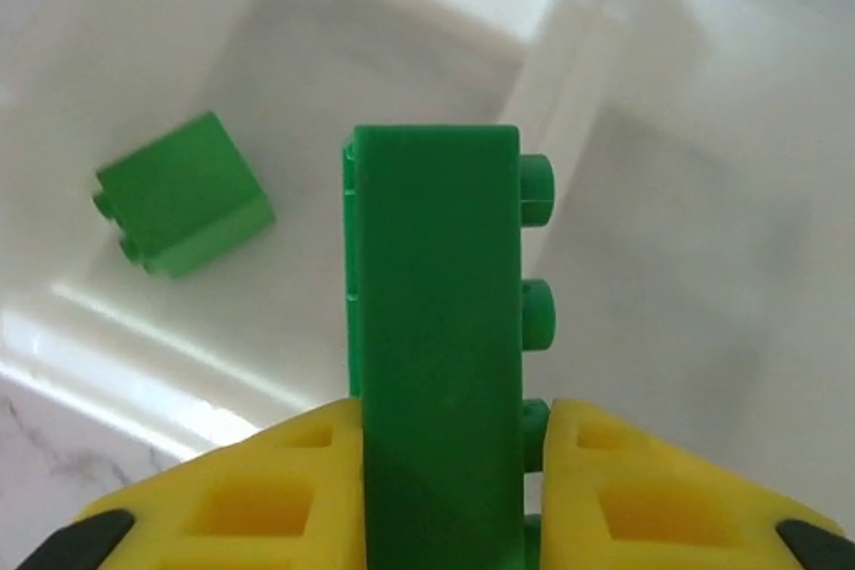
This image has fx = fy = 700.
Query: width of the small green lego at column 184, row 199?
Result: 40 millimetres
Query: Give me the range from the camera to the green plastic brick at column 443, row 314.
Result: 75 millimetres
